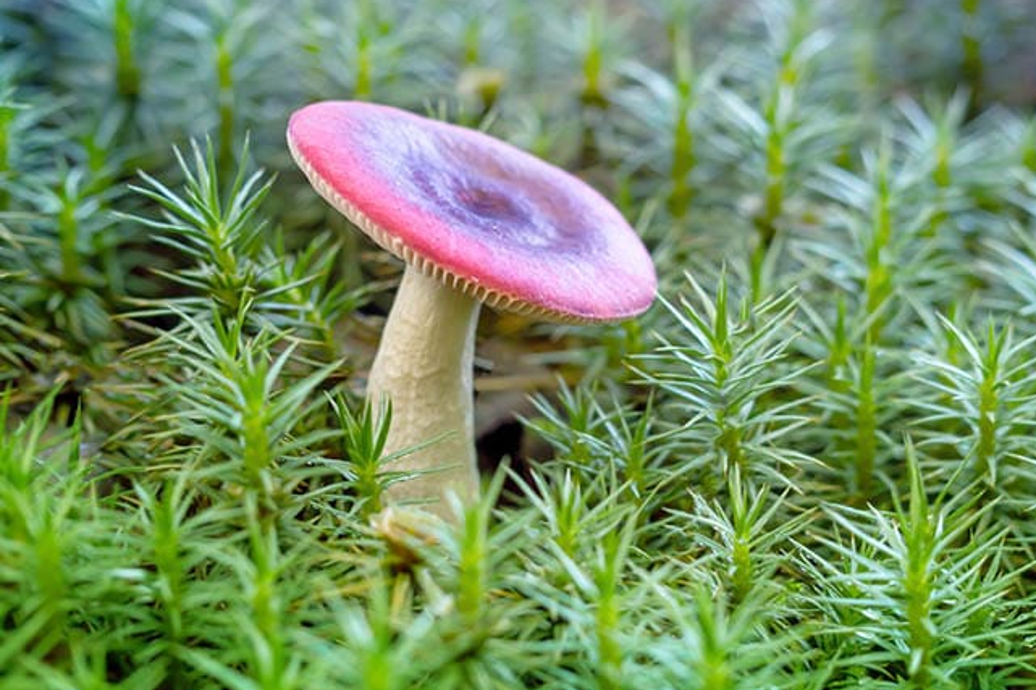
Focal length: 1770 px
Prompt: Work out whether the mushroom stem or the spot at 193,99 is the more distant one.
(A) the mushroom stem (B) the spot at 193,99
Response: B

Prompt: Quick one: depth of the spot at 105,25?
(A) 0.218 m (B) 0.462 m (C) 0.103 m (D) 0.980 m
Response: A

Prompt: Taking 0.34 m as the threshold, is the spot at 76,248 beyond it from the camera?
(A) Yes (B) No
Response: B

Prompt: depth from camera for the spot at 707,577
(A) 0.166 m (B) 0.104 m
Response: A

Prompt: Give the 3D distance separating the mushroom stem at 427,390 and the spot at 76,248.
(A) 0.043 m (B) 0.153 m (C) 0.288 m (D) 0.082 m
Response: A

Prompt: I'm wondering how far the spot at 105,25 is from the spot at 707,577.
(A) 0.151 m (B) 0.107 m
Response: B

